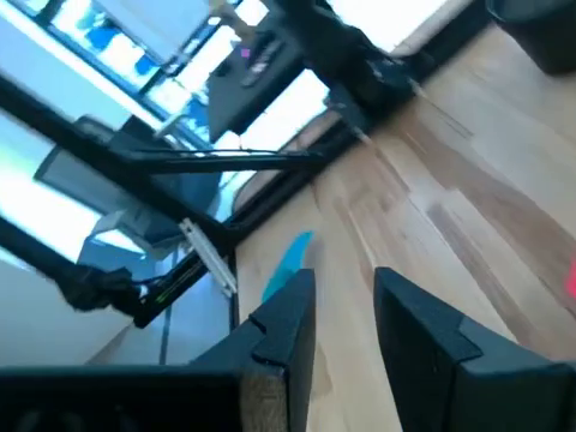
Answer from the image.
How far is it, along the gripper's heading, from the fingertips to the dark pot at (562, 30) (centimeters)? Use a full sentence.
Moving straight along its axis, the tool tip reaches the level of the dark pot at (562, 30) after 31.9 centimeters.
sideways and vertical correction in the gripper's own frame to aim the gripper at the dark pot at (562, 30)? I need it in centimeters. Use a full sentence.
The sideways and vertical offset from the gripper's axis to the dark pot at (562, 30) is 23.3 centimeters to the right and 9.4 centimeters up.
